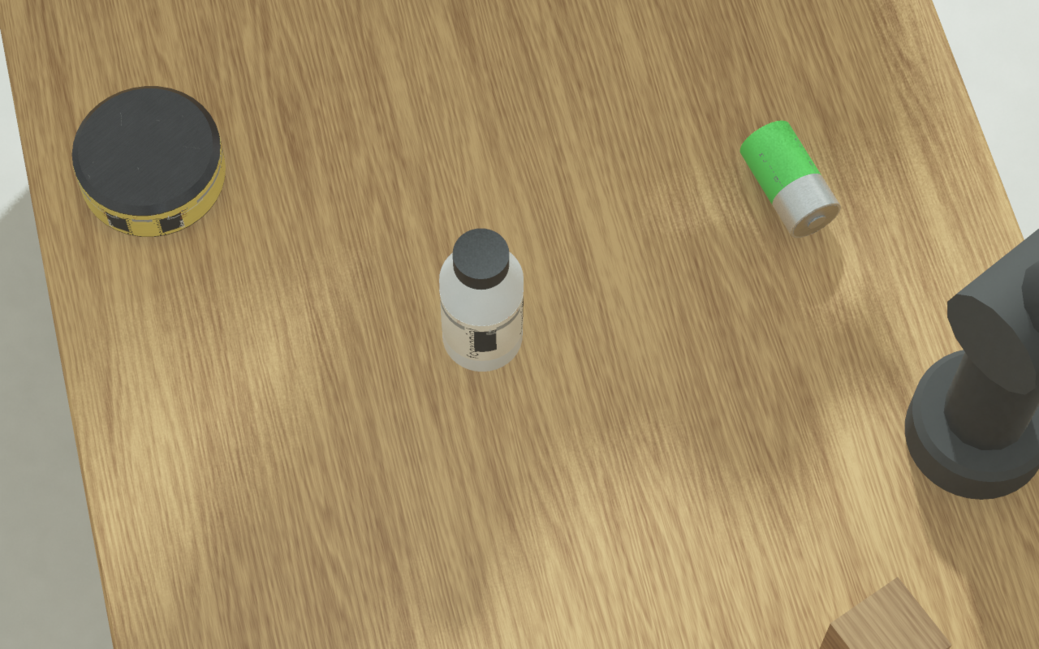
Relative to the camera, the battery at 790,178 sits at a depth of 1.3 meters.
Between the spot at 33,234 and the spot at 978,442, the one more in the foreground is the spot at 978,442.
The estimated depth of the bottle at 481,302 from the camera is 1.2 meters.
The spot at 32,257 sits 2.0 meters from the camera.
The range from the camera to the can at 148,161 is 1.3 meters.
Seen from the camera, the spot at 93,130 lies at a depth of 1.3 meters.
The estimated depth of the spot at 140,98 from the camera is 1.3 meters.
